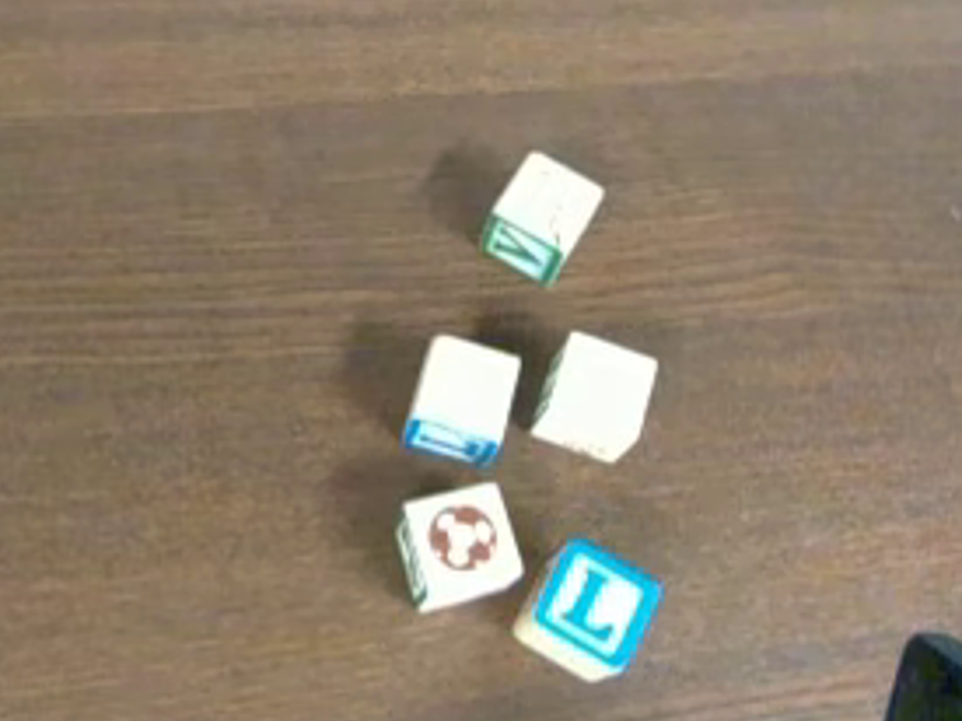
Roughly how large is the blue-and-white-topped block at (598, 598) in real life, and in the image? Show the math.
Physical size: about 3.5 cm
Opposite edges: (561, 662), (620, 562)
Apparent size = sqrt((620 - 561)^2 + (662 - 562)^2) = 116 px
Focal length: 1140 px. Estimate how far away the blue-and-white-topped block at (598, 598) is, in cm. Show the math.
Depth = focal length * physical size / apparent size = 1140 * 3.5 / 116 = 34.4 cm
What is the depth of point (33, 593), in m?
0.36
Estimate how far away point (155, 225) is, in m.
0.42
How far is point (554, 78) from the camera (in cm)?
46.2
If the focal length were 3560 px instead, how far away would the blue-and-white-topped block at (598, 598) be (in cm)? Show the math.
Depth = focal length * physical size / apparent size = 3560 * 3.5 / 116 = 107.4 cm
